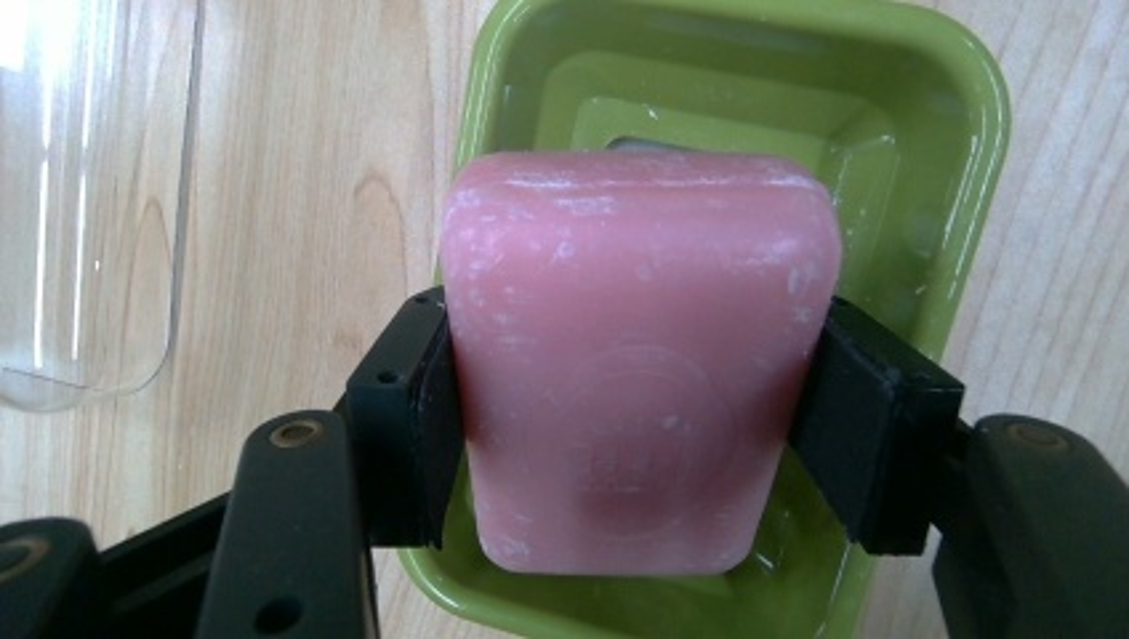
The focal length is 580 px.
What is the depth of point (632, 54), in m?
0.113
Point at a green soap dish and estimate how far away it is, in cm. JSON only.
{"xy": [848, 86], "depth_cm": 10.7}
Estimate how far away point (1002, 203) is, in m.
0.125
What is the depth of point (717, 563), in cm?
10.5
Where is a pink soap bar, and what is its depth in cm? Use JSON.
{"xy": [640, 264], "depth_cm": 7.5}
